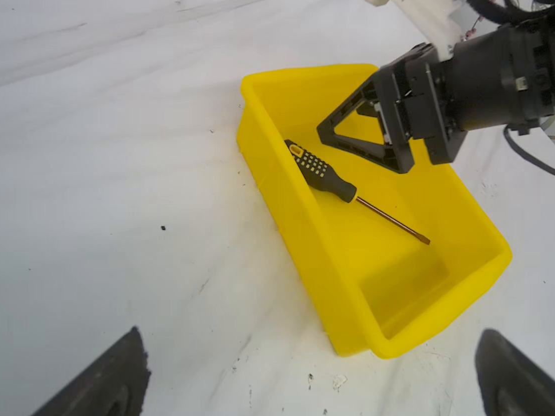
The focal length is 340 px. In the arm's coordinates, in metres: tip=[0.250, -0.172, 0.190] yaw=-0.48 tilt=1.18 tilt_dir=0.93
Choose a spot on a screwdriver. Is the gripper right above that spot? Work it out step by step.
Screwdriver: at (318, 173)
Where the gripper would land: (217, 408)
Error right in the image ≈ 0.060 m
Error up in the image ≈ 0.173 m
Image right, in the arm's axes = (cos(yaw), sin(yaw)) = (cos(-0.48), sin(-0.48)) = (0.887, -0.462)
Image up, in the arm's axes = (-sin(yaw), cos(yaw)) = (0.462, 0.887)
Move = error right · image right + error up · image up = 0.060 · (0.887, -0.462) + 0.173 · (0.462, 0.887) = (0.133, 0.126) m
Target = tip + move = (0.250, -0.172) + (0.133, 0.126) = (0.383, -0.046) m
Length of the move = √(0.133² + 0.126²) = 0.183 m
Lined up (within 0.02 m)? 0.183 ≥ 0.02, so no
